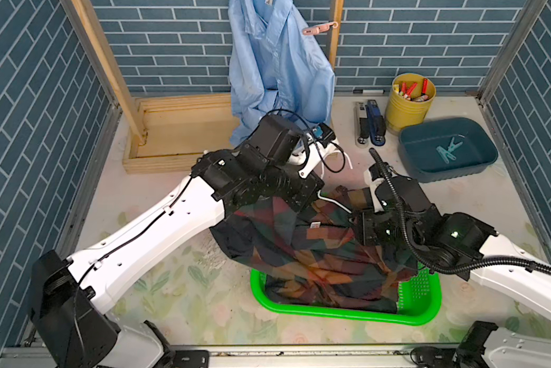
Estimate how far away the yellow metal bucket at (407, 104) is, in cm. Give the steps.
Edges: (394, 134), (420, 73)
Physical span ≈ 18.2 cm
Span in the image = sqrt((420 - 394)^2 + (134 - 73)^2) = 66 px
Focal length ≈ 390 px
Distance from the camera = focal length * physical span / span in the image = 390 * 18.2 / 66 = 107.5 cm
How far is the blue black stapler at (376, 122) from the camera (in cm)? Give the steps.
Edges: (372, 99), (380, 146)
Physical span ≈ 14.6 cm
Span in the image = sqrt((380 - 372)^2 + (146 - 99)^2) = 48 px
Distance from the camera = focal length * physical span / span in the image = 390 * 14.6 / 48 = 118.6 cm
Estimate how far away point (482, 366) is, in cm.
64.9
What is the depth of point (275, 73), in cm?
95.2
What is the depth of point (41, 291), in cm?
41.6
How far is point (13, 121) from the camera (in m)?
0.803
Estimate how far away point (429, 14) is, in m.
1.051
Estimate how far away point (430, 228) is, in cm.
59.2
